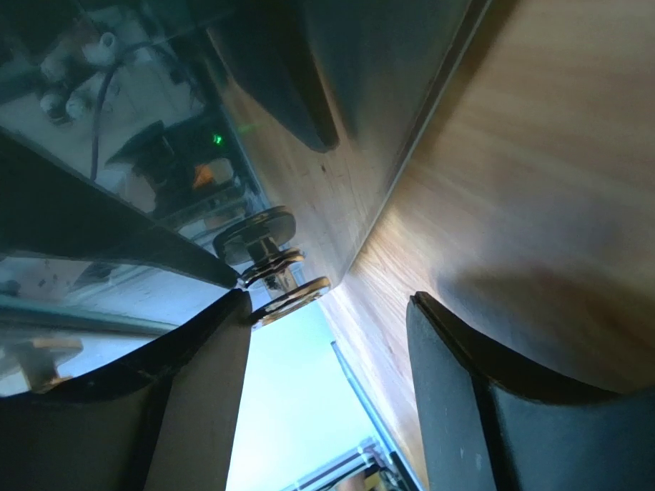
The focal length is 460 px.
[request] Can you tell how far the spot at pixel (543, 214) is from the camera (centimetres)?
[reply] 7.7cm
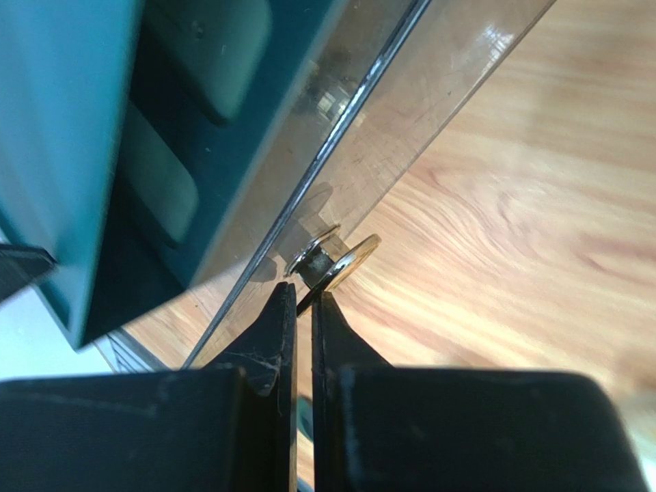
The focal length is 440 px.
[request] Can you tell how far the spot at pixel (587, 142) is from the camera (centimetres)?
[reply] 19.3cm
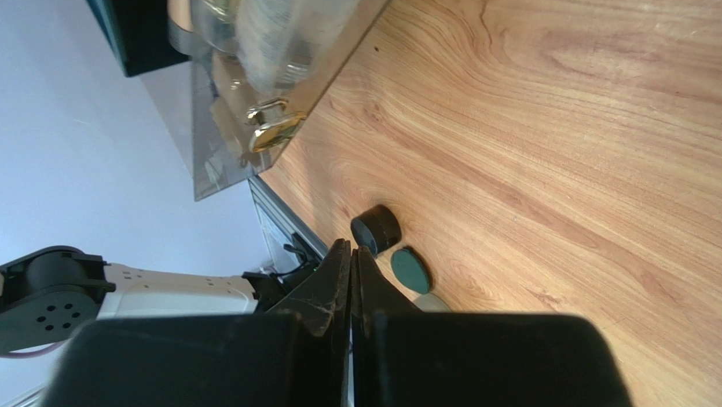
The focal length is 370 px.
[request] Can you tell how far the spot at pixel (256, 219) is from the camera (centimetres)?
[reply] 89.6cm
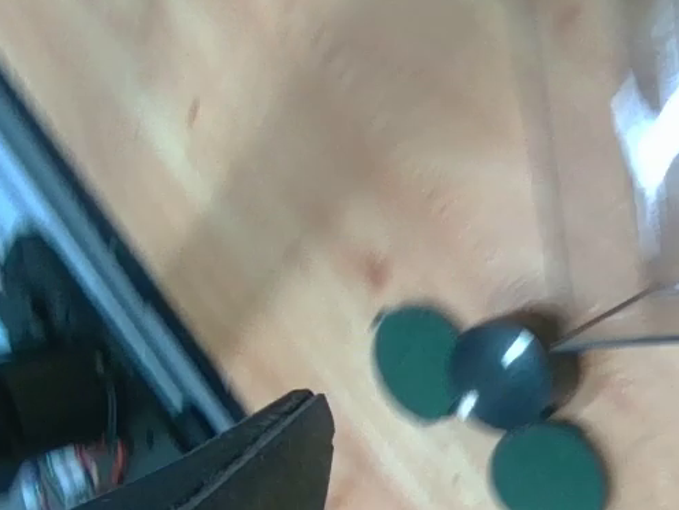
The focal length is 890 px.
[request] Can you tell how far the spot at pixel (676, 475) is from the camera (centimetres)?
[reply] 32.2cm
